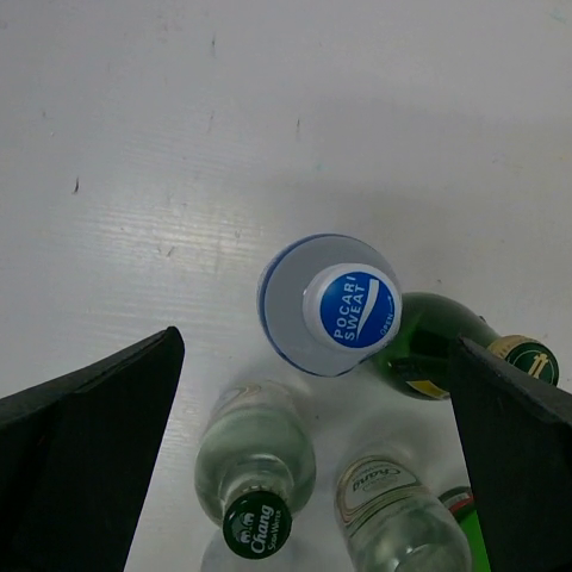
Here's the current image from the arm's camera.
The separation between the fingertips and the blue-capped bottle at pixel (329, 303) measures 1.4 cm.
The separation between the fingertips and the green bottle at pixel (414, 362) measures 11.5 cm.
